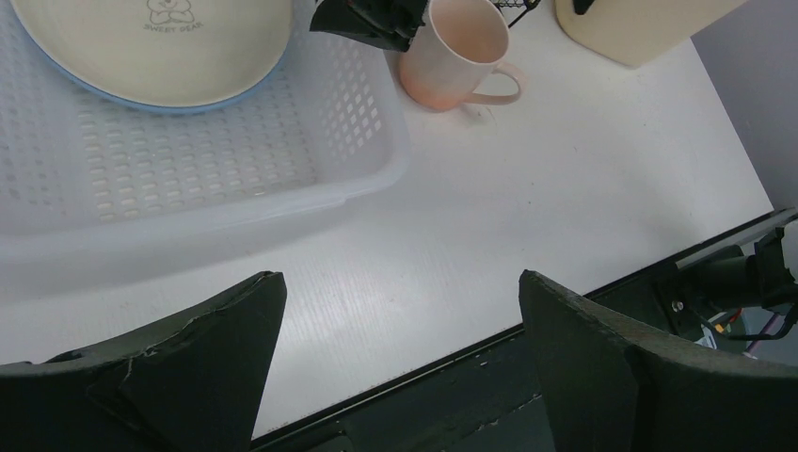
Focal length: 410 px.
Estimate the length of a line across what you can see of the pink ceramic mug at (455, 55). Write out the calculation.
True span ~ 10.3 cm
Edges: (402, 55), (504, 55)
Span in the image = 504 - 402 = 102 px
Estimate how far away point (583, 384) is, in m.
0.094
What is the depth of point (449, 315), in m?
0.392
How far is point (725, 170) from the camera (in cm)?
62.6
